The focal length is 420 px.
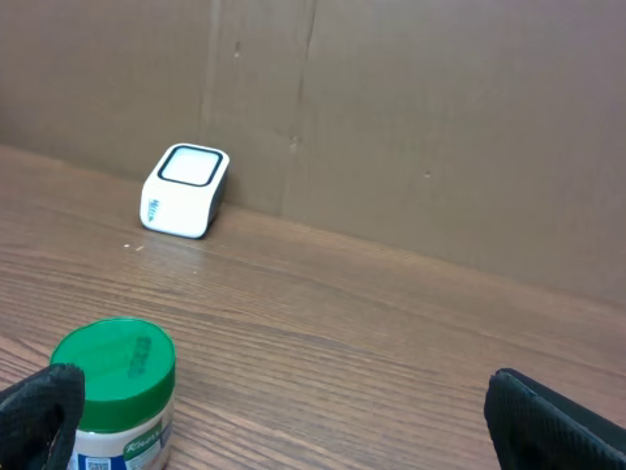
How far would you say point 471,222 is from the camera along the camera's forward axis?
1.988 feet

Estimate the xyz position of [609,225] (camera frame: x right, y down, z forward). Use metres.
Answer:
(0.383, -0.013, 0.569)

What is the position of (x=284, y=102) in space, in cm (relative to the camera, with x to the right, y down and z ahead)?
(-4.1, -18.8, 60.0)

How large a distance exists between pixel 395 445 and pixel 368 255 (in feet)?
1.019

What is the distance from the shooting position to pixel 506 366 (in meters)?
0.430

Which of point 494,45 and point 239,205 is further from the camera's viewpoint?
point 239,205

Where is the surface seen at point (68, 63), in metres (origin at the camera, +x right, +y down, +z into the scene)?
(-0.393, -0.276, 0.650)

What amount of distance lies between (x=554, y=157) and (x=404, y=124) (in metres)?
0.191

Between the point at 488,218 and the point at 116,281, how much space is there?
48.2 centimetres

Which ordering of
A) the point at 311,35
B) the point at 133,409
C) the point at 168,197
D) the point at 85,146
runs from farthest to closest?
1. the point at 85,146
2. the point at 311,35
3. the point at 168,197
4. the point at 133,409

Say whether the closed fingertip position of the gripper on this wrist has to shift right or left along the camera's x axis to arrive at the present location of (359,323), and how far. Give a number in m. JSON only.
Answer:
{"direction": "right", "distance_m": 0.054}

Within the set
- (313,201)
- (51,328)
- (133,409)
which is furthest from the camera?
(313,201)

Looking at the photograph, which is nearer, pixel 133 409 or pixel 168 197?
pixel 133 409

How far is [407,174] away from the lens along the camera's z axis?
601mm

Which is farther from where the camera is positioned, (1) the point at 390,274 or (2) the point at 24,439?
(1) the point at 390,274

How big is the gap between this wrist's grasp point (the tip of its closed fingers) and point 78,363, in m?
0.173

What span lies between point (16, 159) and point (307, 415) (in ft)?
2.131

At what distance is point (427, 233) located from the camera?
24.60 inches

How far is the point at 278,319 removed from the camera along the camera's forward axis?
16.72 inches

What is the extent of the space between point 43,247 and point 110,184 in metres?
0.218

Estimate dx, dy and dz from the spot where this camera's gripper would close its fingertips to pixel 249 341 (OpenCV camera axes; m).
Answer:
(-0.052, 0.063, 0.291)

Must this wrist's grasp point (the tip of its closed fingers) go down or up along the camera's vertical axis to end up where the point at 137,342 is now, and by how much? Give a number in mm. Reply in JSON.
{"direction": "down", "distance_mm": 28}

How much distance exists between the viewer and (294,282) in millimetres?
493

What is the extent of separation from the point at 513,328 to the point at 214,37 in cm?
54.1

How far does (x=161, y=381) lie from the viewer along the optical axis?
0.723 feet

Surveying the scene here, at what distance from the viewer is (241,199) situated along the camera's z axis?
669mm

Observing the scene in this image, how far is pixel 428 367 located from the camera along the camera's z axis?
1.329 ft
